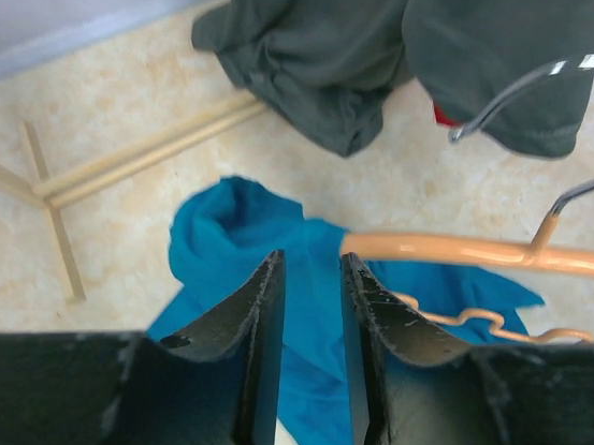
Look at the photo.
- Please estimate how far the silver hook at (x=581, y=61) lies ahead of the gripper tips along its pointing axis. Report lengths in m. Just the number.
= 0.098
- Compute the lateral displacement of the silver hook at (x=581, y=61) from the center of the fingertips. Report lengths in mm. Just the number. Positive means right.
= +125
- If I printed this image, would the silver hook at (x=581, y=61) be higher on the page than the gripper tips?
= yes
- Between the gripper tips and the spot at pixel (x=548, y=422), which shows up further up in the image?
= the gripper tips
